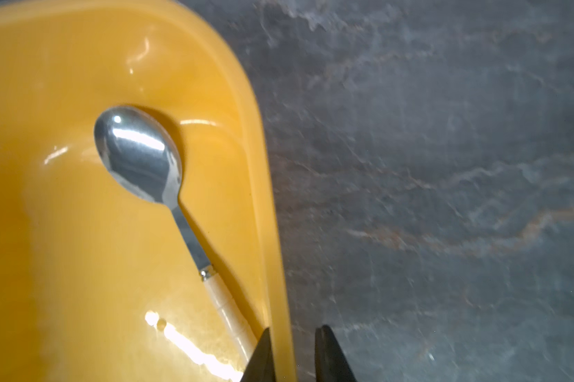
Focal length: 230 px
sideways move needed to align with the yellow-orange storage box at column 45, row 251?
14.5 cm left.
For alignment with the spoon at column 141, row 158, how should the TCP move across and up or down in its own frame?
8.4 cm left; 5.4 cm up.
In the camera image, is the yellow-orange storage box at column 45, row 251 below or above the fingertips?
Above.
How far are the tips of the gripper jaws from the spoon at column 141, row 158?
Approximately 11.5 cm.
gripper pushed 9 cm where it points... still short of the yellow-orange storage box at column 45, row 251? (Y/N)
N.
